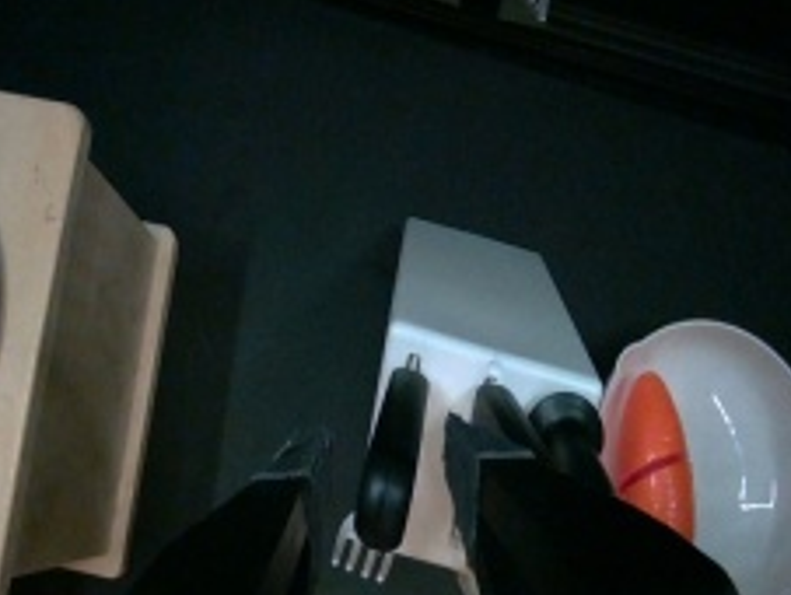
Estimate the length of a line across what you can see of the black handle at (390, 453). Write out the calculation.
Physical size: about 1.1 cm
Edges: (369, 449), (417, 459)
Size in the image = sqrt((417 - 369)^2 + (459 - 449)^2) = 49 px
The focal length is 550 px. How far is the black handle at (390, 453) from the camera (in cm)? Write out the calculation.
Distance from the camera = focal length * physical size / size in the image = 550 * 1.1 / 49 = 12.3 cm
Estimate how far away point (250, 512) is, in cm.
9.9
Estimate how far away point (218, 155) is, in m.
0.318
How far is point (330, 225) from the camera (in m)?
0.310
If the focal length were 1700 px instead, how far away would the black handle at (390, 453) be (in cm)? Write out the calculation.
Distance from the camera = focal length * physical size / size in the image = 1700 * 1.1 / 49 = 38.2 cm
